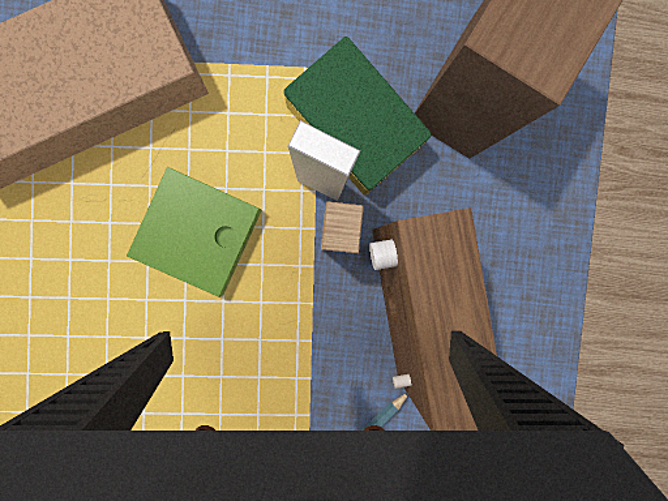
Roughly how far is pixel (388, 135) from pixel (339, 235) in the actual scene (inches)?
about 3.8 in
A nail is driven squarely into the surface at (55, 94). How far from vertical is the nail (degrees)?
about 0°
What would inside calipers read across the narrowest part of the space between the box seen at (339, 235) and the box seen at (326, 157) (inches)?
about 0.4 in
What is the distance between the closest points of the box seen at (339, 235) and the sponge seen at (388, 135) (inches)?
about 0.7 in
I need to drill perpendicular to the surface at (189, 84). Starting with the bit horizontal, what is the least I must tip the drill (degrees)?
about 0°
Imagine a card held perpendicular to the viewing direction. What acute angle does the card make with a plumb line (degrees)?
about 88°
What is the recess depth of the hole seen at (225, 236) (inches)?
about 0.2 in
